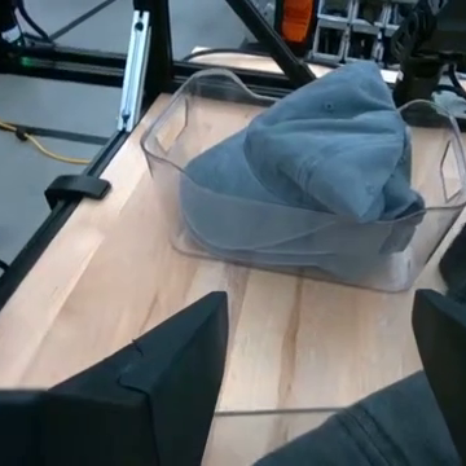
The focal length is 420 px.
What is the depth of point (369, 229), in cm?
31.0
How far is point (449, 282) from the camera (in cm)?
36.7
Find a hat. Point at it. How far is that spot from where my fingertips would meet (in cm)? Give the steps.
Where the fingertips would meet: at (317, 306), depth ≈ 10.9 cm
Hat: at (299, 198), depth ≈ 30.0 cm
Ahead = object depth − fingertip depth = 30.0 − 10.9 = 19.1 cm
Right of the fingertips ≈ 0.6 cm
Down from the fingertips ≈ -4.5 cm
Total distance = √(ahead² + right² + down²) = √(19.1² + 0.6² + (-4.5)²) = 19.6 cm
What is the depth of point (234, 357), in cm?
30.9
